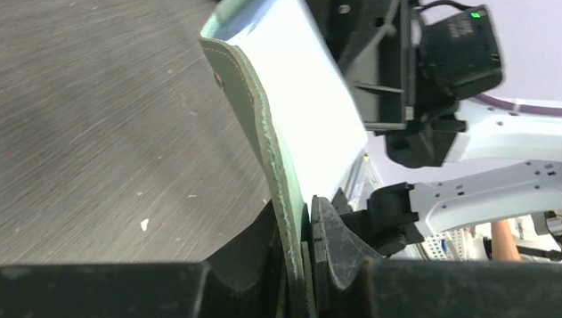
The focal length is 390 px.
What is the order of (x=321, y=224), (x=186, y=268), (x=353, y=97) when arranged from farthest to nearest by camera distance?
1. (x=353, y=97)
2. (x=321, y=224)
3. (x=186, y=268)

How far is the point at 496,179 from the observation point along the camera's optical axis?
467 millimetres

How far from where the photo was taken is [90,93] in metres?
0.334

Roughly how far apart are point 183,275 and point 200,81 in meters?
0.447

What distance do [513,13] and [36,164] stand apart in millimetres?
713

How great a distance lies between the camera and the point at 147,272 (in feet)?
0.114

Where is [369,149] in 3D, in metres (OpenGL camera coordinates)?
(0.201, 0.022, -0.862)

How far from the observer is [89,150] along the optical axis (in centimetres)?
31.8

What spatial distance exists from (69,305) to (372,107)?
21.8cm

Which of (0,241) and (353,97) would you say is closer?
(353,97)

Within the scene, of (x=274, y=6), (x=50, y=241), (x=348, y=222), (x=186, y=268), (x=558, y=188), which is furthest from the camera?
(x=348, y=222)

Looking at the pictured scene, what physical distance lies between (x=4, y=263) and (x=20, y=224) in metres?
0.026

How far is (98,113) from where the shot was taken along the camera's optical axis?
0.335m

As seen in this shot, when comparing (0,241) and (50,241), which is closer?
(0,241)

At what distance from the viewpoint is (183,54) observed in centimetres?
45.0

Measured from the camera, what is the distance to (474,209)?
47.2 centimetres

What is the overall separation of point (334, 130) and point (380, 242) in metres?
0.382

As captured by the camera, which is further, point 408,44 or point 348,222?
point 348,222

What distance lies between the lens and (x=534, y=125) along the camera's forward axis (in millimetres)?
354

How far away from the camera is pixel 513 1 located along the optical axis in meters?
0.617

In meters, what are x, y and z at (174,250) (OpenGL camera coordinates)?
(-0.097, -0.084, -0.359)

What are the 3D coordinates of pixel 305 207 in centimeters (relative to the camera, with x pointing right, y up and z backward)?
(0.8, -1.5, -12.0)

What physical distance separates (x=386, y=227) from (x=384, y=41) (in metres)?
0.338
